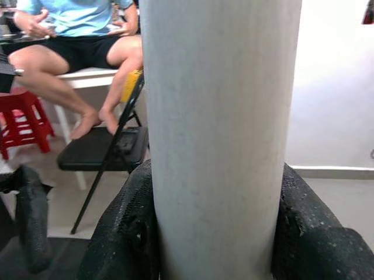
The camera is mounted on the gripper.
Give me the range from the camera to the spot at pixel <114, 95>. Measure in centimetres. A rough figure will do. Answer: 101 centimetres
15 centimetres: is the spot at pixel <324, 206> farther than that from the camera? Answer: No
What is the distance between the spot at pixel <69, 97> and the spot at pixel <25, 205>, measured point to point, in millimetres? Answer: 998 millimetres
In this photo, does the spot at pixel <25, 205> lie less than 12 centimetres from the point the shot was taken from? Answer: No
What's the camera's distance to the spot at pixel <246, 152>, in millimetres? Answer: 52 millimetres
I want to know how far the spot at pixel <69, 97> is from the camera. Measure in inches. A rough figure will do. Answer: 41 inches
